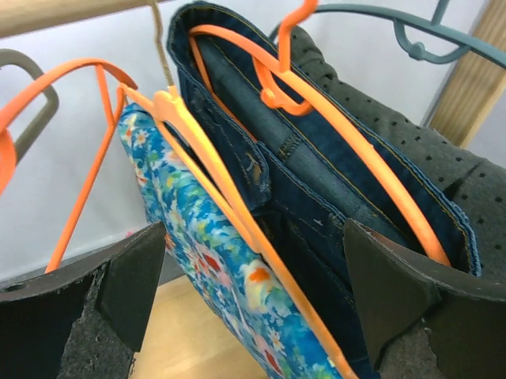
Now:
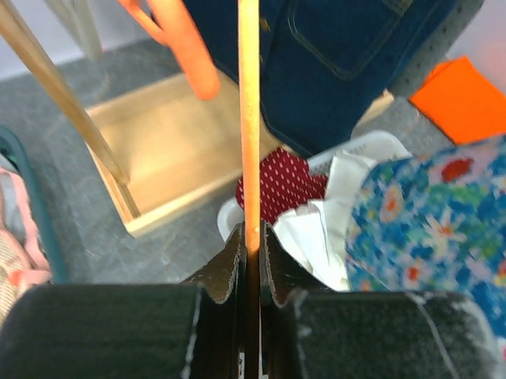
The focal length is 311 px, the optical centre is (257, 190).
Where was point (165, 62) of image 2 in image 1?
hidden
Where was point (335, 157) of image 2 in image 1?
out of view
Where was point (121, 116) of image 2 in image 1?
hidden
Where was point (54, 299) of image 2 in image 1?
on the gripper
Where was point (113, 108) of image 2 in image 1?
hidden
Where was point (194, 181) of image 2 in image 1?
out of view
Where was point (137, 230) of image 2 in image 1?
out of view
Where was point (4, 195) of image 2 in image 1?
out of view
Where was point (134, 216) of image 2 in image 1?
out of view
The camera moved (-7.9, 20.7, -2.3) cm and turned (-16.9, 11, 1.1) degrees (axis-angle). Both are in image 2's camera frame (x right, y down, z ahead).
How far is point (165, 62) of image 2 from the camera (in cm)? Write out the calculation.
Same point in image 1: hidden, so can't triangulate
Depth by eye: about 65.4 cm
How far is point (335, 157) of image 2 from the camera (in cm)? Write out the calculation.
Same point in image 1: out of view, so can't triangulate
Depth by eye: about 51.3 cm
